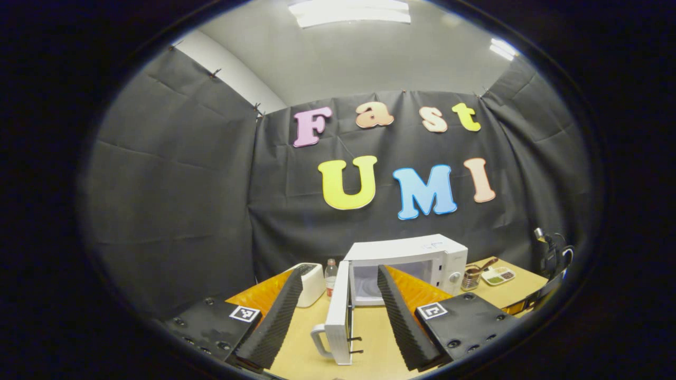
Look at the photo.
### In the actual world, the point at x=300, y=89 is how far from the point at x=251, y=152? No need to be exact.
around 1951 mm

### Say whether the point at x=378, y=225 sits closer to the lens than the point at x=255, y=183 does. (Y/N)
Y

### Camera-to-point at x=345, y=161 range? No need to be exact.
around 992 mm

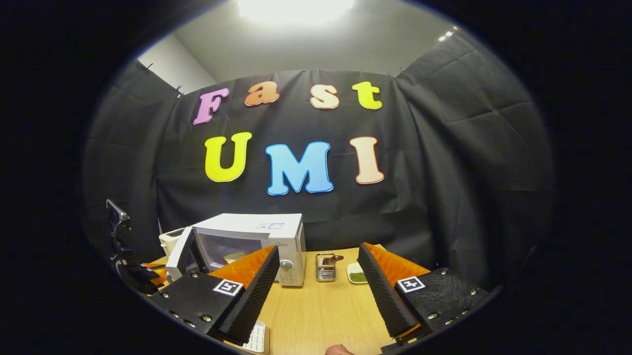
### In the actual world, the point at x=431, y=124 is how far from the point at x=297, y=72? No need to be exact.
around 991 mm

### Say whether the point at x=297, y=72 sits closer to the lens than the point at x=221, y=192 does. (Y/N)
N

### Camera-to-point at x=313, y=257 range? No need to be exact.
around 649 mm

